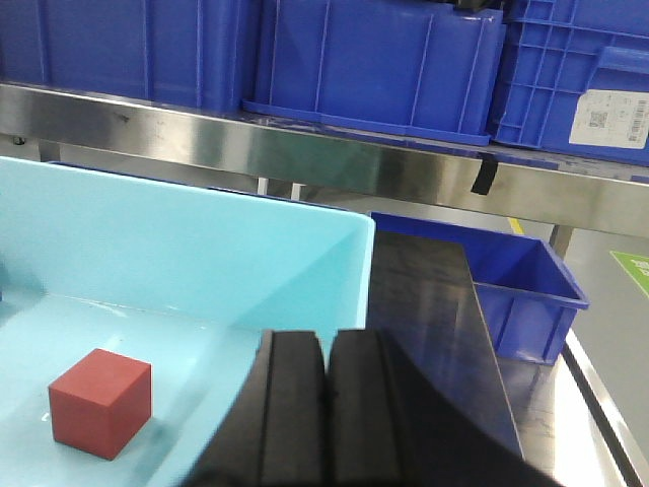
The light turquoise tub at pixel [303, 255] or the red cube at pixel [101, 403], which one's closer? the red cube
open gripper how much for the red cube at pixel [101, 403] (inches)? 2.2 inches
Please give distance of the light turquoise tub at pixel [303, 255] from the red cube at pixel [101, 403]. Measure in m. 0.151 metres
